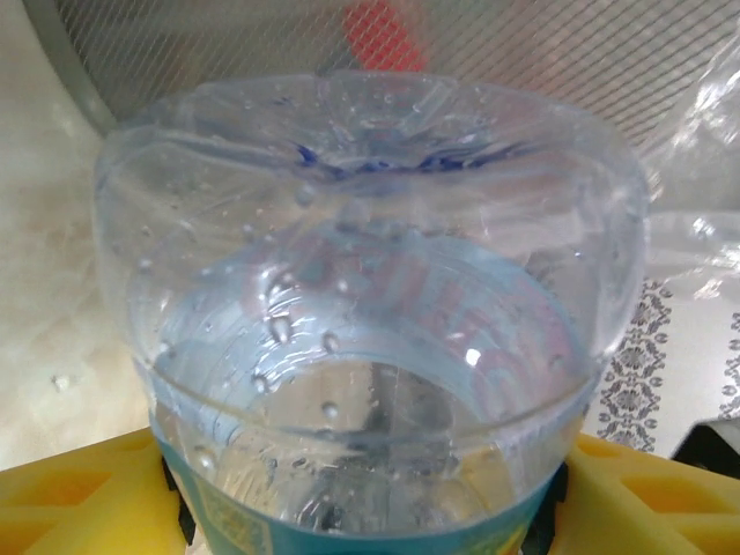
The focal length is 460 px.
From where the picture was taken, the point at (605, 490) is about 7 centimeters away.
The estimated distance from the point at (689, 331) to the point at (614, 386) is 11 centimeters.
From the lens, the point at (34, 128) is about 19 centimeters away.
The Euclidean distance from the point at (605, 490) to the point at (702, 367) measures 64 centimeters.
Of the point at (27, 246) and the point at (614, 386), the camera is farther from the point at (614, 386).
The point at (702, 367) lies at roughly 57 centimeters from the camera.
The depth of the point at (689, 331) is 56 centimeters.
